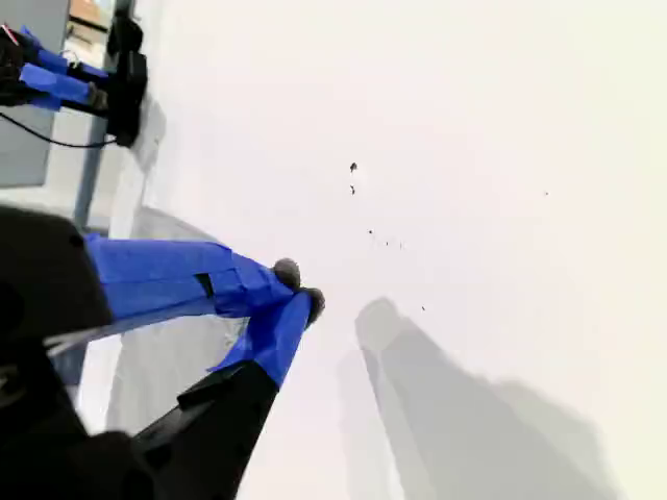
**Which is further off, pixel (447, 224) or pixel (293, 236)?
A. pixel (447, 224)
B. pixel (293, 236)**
B. pixel (293, 236)

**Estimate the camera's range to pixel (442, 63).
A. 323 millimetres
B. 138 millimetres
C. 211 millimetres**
B. 138 millimetres

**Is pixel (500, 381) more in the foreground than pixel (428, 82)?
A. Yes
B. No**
A. Yes

